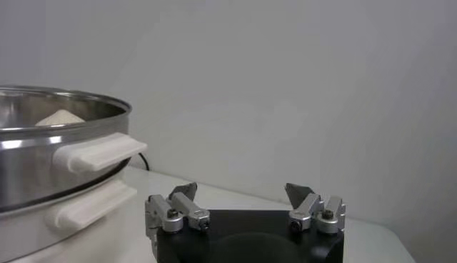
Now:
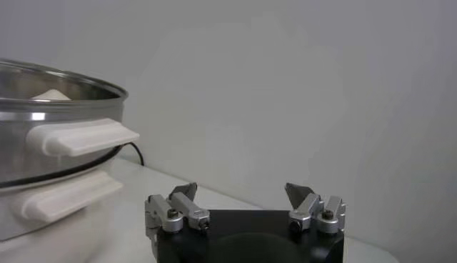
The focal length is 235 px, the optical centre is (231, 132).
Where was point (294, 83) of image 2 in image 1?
[285, 79]
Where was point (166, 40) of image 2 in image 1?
[159, 49]
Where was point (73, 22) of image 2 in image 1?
[68, 39]
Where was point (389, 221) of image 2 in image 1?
[386, 200]
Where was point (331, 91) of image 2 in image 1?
[321, 82]
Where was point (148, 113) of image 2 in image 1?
[150, 120]
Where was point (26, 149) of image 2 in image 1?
[53, 168]
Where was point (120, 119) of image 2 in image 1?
[127, 131]
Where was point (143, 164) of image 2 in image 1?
[148, 169]
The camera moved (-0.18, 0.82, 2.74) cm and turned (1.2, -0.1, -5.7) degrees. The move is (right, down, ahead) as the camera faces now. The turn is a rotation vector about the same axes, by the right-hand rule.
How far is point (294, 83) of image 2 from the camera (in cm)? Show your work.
In image 1: (285, 79)
Lens distortion: small
With the camera's turn undone = (285, 79) rotated by (-1.2, 0.1, 5.7) degrees = (290, 90)
Shift in y = 90 - 83 = 7 px, too small to triangulate
Estimated depth: about 49.0 cm
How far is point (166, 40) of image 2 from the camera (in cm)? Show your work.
In image 1: (159, 49)
Lens distortion: small
With the camera's turn undone = (159, 49) rotated by (-1.2, 0.1, 5.7) degrees = (168, 48)
Shift in y = 48 - 40 = 8 px, too small to triangulate
Estimated depth: about 55.5 cm
